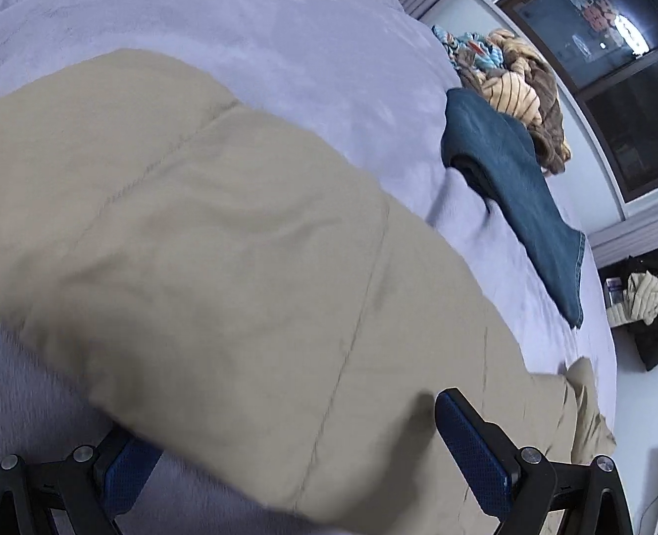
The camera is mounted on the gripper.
Prompt: Nearer to camera: the point at (100, 271), or the point at (468, 202)?
Response: the point at (100, 271)

Prompt: What depth would a depth sensor at the camera report for the point at (457, 365)? A rough figure will do.
Response: 131 mm

Prompt: Which sits further from the lens, the point at (454, 438) or the point at (518, 282)?
Response: the point at (518, 282)

Prompt: camera to the point at (332, 109) distance pls
A rough figure will do.
Response: 165 mm

